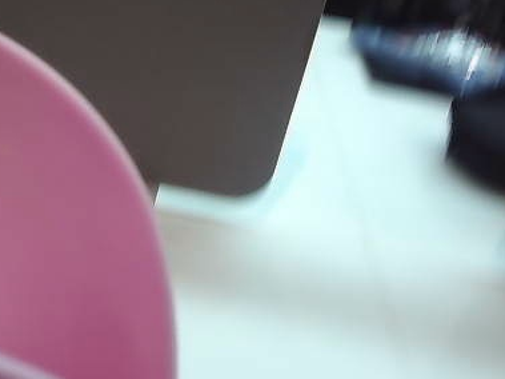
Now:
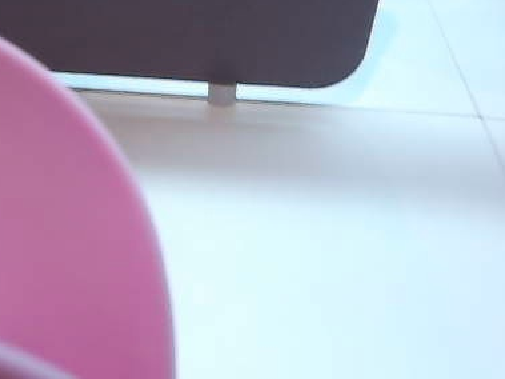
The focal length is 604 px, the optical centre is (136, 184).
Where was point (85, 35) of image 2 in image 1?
hidden
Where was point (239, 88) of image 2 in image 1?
[159, 195]
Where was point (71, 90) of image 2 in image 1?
hidden
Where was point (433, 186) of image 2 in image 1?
[321, 303]
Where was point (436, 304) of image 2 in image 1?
out of view
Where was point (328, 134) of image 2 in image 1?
[234, 244]
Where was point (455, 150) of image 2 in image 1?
[344, 273]
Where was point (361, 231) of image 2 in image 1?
[253, 338]
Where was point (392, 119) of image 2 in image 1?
[293, 238]
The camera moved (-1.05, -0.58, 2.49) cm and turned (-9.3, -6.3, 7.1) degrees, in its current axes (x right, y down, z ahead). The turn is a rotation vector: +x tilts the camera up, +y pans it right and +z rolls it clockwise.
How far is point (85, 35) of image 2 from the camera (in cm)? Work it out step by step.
Same point in image 1: hidden, so can't triangulate
Depth ≈ 47.2 cm
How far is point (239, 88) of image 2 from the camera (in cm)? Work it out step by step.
Same point in image 1: (159, 195)
Lens distortion: small
Corrected for the turn = (159, 195) rotated by (9.3, 6.3, -7.1) degrees = (222, 89)
Disparity in x = 222 - 239 = -17 px
Pixels from centre = 222 - 136 = 86 px
Depth = (focal length · move right - pixels from centre · move ahead) / disparity = (604 · (-1.05) - 86 · 2.49) / (-17) = (-634.2 - 214.14) / (-17) = -848.34 / (-17) = 49.9 cm
